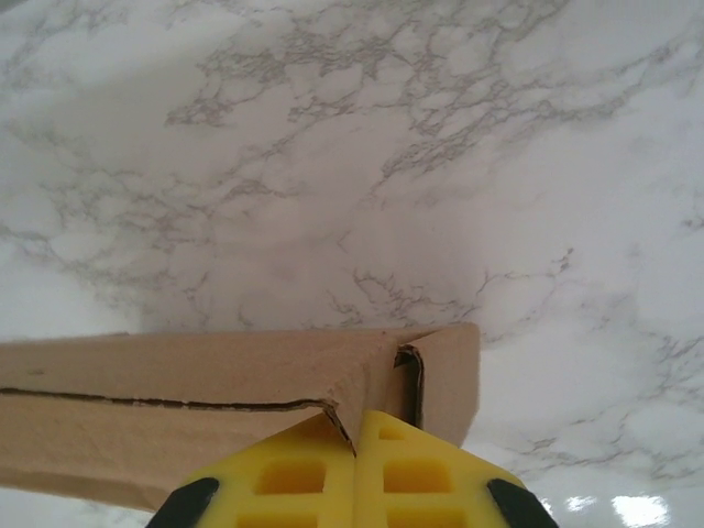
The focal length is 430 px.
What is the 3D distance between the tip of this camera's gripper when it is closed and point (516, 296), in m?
0.222

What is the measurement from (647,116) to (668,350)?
14.4cm

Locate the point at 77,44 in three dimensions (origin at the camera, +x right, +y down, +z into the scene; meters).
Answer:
(-0.257, -0.210, 0.403)

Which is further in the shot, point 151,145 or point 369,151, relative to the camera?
point 151,145

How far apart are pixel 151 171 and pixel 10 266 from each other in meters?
0.190

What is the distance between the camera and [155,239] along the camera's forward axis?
0.373 metres

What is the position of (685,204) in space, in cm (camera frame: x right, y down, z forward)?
(20.1, -3.8, 25.8)

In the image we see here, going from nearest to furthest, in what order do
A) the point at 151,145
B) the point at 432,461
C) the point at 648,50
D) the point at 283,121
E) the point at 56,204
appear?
the point at 432,461, the point at 648,50, the point at 283,121, the point at 151,145, the point at 56,204

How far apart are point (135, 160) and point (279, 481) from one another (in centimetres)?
38.0

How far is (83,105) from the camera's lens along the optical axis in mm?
399

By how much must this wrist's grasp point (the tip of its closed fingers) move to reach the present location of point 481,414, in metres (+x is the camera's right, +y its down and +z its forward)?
(0.087, 0.063, 0.198)

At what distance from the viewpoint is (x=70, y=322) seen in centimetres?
40.0

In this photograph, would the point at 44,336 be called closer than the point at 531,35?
No

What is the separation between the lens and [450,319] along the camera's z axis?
298 millimetres

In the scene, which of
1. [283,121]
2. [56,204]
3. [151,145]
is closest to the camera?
[283,121]

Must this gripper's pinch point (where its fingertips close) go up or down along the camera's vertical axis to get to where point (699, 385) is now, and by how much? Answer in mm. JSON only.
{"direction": "down", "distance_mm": 34}

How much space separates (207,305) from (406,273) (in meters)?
0.167

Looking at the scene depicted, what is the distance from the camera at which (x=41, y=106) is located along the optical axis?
1.362ft

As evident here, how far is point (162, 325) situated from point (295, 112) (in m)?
0.210

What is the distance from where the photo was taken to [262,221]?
1.123 ft

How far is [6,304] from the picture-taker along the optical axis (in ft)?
1.396

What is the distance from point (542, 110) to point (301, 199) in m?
0.179

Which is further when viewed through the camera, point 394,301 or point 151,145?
point 151,145

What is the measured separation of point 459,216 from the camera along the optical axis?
0.298 metres

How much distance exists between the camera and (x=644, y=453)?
26.2 cm

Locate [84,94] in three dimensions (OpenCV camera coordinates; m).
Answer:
(-0.249, -0.162, 0.399)

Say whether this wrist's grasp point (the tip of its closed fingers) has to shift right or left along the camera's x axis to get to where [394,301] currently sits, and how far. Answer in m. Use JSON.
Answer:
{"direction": "right", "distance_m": 0.030}
